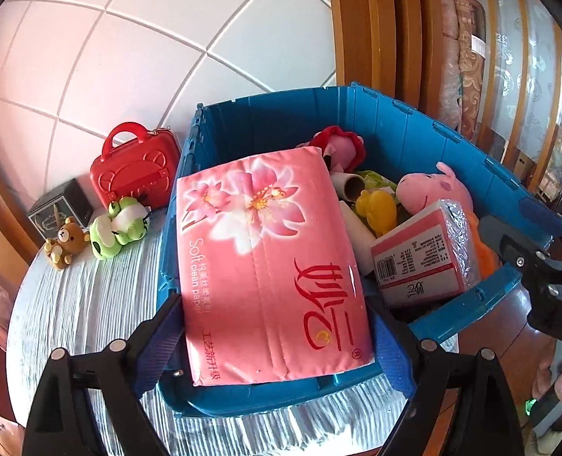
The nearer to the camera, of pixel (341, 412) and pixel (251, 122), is pixel (341, 412).
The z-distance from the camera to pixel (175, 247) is 15.0 cm.
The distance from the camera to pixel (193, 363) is 8.7 cm.
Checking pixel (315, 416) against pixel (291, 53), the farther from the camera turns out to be pixel (291, 53).
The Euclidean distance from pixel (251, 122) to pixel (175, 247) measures 45.6 cm.
